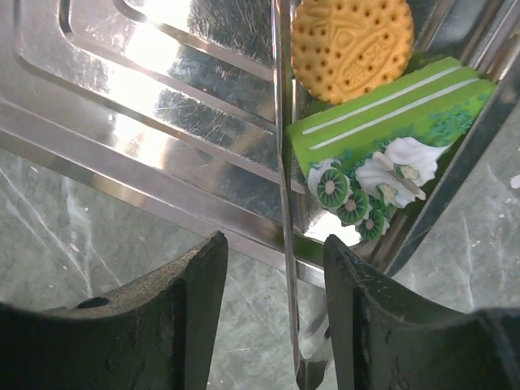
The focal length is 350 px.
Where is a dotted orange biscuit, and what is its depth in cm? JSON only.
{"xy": [353, 34], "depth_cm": 13.3}
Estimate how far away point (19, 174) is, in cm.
20.0
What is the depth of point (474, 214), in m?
0.17
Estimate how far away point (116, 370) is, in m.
0.06
